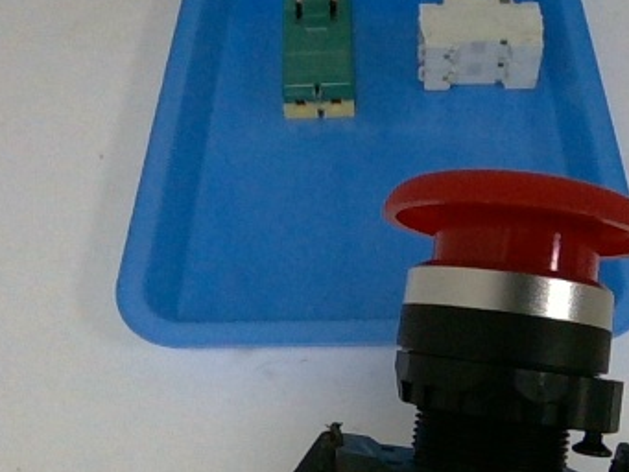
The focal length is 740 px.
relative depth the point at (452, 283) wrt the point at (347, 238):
-327 mm
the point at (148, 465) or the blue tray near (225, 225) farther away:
the blue tray near (225, 225)
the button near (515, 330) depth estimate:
83 mm
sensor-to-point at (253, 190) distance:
440 mm
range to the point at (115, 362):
380 mm
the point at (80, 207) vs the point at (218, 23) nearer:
the point at (80, 207)
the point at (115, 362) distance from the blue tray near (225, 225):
97 mm
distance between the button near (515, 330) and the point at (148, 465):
296 mm
